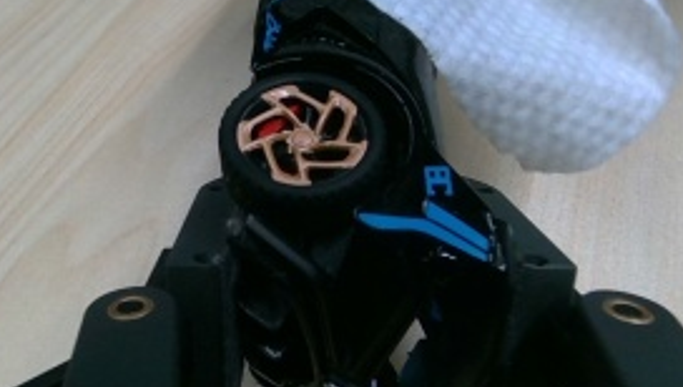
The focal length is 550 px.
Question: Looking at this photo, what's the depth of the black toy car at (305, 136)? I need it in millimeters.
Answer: 82 mm

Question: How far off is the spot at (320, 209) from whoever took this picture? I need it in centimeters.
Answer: 7.7 cm

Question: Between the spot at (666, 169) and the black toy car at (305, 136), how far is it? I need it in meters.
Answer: 0.117 m

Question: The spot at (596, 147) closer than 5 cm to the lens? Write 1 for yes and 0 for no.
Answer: 0

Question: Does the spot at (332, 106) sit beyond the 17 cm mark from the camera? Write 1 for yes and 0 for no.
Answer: 0

